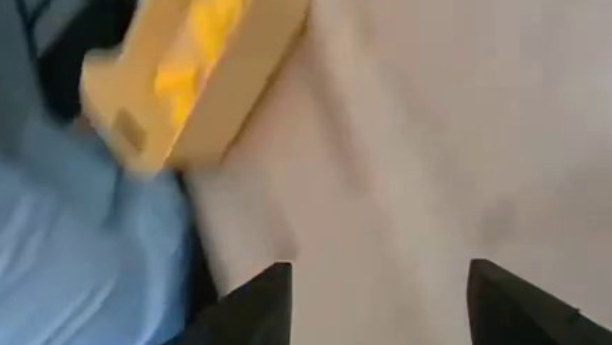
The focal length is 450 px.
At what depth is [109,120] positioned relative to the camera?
0.404m

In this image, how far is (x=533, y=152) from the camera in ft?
0.903

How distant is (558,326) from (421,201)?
253 mm

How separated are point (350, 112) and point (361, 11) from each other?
0.075 metres

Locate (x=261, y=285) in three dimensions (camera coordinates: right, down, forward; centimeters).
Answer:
(-0.9, 2.3, 9.3)

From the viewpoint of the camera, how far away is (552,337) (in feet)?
0.209

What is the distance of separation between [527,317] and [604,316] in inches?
9.23

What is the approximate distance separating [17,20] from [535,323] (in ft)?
2.577

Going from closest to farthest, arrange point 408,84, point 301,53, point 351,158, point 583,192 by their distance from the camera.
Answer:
point 583,192 → point 408,84 → point 351,158 → point 301,53

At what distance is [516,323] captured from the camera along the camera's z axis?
0.248 feet

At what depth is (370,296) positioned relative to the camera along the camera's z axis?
0.340 meters

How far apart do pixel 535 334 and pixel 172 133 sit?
1.326ft

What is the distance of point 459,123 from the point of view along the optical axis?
302mm

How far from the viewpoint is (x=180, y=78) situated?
0.428 m

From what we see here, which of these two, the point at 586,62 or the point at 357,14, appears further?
the point at 357,14

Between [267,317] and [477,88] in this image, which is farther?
[477,88]

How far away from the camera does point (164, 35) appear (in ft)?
1.476

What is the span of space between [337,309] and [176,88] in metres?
0.250

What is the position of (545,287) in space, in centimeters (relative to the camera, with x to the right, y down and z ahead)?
(14.8, 7.1, 27.0)

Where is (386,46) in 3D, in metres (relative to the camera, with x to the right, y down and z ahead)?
(0.059, -0.091, 0.333)

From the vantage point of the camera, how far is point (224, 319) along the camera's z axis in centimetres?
7.8

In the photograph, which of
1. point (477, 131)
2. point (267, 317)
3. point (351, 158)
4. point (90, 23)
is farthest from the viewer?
point (90, 23)

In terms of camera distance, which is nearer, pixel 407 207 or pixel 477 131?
pixel 477 131
